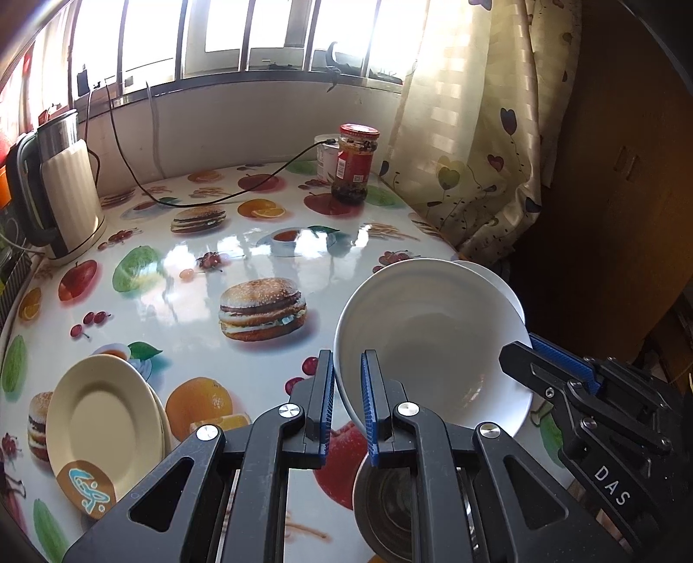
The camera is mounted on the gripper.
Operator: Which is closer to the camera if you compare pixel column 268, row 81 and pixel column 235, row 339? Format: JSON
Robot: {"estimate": "pixel column 235, row 339"}
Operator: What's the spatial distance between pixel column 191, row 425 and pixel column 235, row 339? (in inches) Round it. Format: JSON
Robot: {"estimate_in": 4}
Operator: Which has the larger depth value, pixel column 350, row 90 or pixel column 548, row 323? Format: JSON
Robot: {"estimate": "pixel column 548, row 323"}
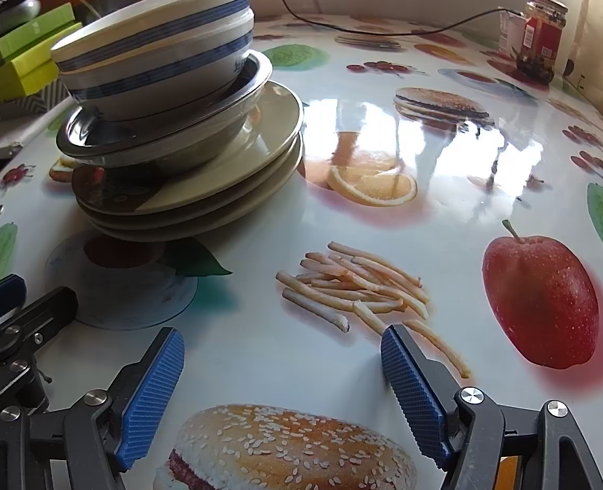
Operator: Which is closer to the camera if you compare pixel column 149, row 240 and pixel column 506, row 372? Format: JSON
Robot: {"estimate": "pixel column 506, row 372"}
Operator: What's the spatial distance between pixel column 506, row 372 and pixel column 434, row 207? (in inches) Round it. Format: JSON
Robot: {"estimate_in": 4}
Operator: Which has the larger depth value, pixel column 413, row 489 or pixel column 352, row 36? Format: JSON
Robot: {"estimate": "pixel column 352, row 36"}
